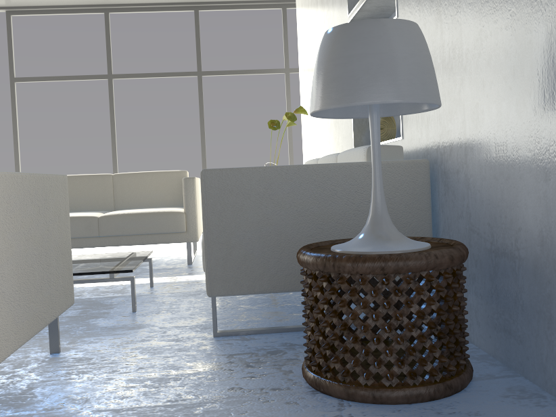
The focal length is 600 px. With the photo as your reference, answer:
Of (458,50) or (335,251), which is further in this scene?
(458,50)

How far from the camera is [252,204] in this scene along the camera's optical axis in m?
2.06

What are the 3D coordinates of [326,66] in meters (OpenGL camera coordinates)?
(0.12, 0.36, -1.52)

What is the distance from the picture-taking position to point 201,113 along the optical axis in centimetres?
652

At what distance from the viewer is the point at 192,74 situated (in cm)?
649

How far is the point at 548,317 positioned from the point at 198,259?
10.3 ft

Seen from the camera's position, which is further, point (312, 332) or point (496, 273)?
point (496, 273)

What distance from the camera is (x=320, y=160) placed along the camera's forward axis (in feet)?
10.3

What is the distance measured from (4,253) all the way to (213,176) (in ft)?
2.61

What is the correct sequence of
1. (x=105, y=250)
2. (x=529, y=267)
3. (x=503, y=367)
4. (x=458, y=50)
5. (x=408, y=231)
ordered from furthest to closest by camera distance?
1. (x=105, y=250)
2. (x=408, y=231)
3. (x=458, y=50)
4. (x=503, y=367)
5. (x=529, y=267)

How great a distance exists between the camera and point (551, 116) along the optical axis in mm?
1369

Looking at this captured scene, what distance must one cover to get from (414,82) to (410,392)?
29.0 inches

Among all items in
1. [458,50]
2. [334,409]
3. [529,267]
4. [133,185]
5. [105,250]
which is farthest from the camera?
[105,250]

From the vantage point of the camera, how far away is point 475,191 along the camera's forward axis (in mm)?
1803

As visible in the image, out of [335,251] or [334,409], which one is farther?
[335,251]

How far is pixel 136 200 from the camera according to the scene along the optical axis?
15.0ft

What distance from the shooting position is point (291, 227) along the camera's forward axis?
207cm

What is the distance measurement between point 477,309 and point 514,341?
0.24m

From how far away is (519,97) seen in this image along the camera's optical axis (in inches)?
59.4

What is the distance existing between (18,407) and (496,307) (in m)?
1.31

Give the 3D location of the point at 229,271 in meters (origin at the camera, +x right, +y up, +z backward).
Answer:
(-0.17, -0.21, -2.06)

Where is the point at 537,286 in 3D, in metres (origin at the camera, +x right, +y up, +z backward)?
(0.63, -0.19, -1.48)

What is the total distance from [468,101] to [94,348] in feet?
4.79
